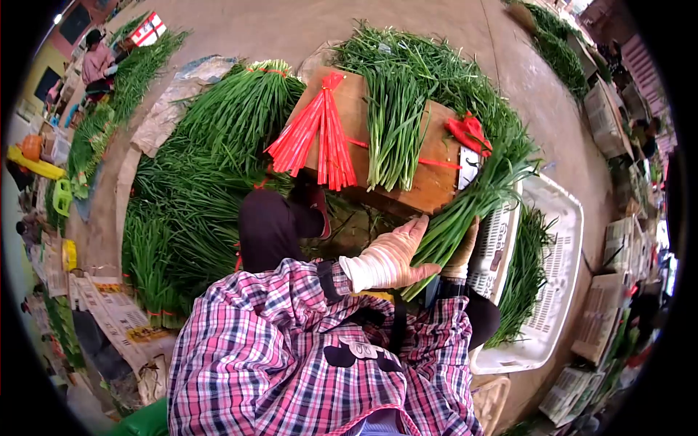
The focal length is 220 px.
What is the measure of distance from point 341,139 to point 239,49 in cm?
115.5

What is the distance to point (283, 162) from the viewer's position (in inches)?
22.46

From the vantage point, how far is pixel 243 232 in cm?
41.7

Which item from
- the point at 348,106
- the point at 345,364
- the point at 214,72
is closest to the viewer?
the point at 345,364

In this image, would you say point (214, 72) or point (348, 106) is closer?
point (348, 106)

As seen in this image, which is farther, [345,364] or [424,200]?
[424,200]

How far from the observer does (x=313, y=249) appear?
0.834m

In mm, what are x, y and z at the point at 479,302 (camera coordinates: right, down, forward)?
(315, 223, 410)

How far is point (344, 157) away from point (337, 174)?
5.3cm

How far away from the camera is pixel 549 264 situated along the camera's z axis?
2.086 ft

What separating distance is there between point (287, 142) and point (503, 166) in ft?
1.742

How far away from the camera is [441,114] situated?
2.010 feet

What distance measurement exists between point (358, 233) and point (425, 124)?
18.29 inches

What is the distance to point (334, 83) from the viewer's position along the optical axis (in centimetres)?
61.2

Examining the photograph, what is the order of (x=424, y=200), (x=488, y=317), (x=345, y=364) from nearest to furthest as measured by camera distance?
(x=345, y=364) < (x=488, y=317) < (x=424, y=200)

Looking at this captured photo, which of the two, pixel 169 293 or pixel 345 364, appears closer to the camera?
pixel 345 364

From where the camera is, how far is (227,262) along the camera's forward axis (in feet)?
2.211

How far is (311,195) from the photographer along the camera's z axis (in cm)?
79.5

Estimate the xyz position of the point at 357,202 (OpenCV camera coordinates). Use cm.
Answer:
(5.4, -0.9, 84.3)

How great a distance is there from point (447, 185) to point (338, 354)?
50.7cm

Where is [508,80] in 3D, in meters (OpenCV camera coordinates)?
(1.125, -0.853, 1.026)

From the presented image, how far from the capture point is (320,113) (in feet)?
1.977

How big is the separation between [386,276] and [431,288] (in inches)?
5.12
